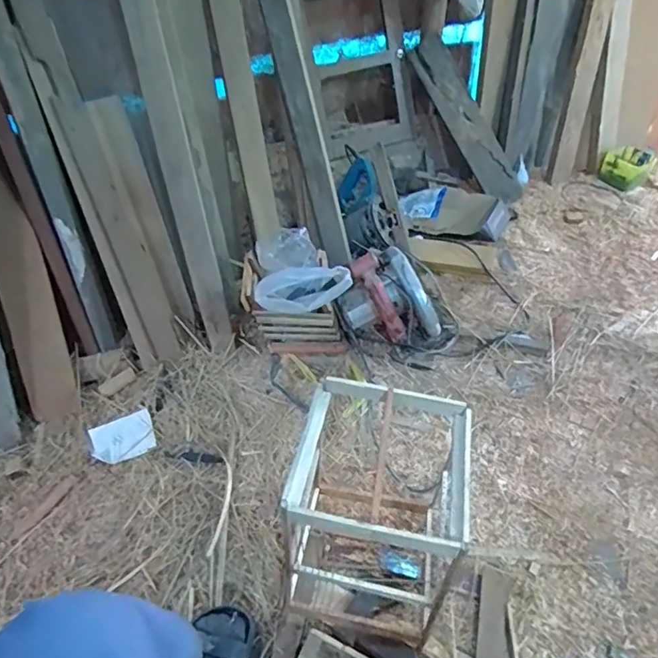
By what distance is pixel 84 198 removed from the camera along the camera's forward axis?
1177mm

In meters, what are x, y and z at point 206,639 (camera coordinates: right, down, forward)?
(-0.179, 0.453, 0.766)

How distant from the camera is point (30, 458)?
1097mm

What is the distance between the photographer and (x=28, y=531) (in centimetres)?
99.2

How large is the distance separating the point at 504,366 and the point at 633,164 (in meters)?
1.027

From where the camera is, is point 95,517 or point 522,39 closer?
point 95,517

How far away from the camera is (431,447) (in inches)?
44.11

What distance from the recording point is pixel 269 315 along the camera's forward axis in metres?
1.176

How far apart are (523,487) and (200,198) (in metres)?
0.909

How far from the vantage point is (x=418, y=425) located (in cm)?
115.5

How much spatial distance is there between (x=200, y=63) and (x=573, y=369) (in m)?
1.123

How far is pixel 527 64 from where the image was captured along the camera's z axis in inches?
64.00

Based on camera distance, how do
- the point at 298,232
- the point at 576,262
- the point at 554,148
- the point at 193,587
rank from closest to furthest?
1. the point at 193,587
2. the point at 298,232
3. the point at 576,262
4. the point at 554,148

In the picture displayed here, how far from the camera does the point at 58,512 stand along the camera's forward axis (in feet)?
3.337

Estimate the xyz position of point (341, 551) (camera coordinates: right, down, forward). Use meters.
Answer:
(0.022, 0.399, 0.940)

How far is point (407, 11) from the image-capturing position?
1675 mm

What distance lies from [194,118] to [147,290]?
1.341 feet

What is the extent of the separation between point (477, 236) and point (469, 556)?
3.082 feet

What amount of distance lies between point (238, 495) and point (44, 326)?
63.4 centimetres

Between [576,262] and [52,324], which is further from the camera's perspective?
[576,262]

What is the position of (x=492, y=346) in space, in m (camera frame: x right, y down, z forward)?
(0.396, 0.043, 1.273)

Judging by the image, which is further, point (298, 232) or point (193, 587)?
point (298, 232)

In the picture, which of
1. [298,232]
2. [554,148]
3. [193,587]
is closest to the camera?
[193,587]
